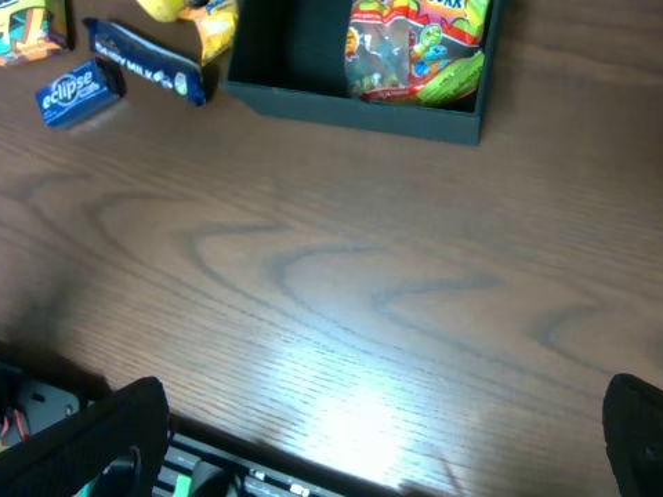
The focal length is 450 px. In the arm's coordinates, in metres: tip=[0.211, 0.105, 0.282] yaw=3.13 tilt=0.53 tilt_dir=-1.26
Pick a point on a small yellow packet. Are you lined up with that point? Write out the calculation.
Small yellow packet: at (214, 40)
Spot straight below the gripper: (442, 311)
Error right in the picture ≈ -0.199 m
Error up in the picture ≈ 0.237 m
Picture right, in the arm's axes = (cos(yaw), sin(yaw)) = (cos(3.13), sin(3.13)) = (-1.000, 0.012)
Picture up, in the arm's axes = (-sin(yaw), cos(yaw)) = (-0.012, -1.000)
Move = error right × picture right + error up × picture up = -0.199 × (-1.000, 0.012) + 0.237 × (-0.012, -1.000) = (0.196, -0.239) m
Goal = tip + move = (0.211, 0.105) + (0.196, -0.239) = (0.407, -0.134) m
Distance to move = √(0.196² + (-0.239)²) = 0.309 m
Lined up (within 0.02 m)? 0.309 ≥ 0.02, so no
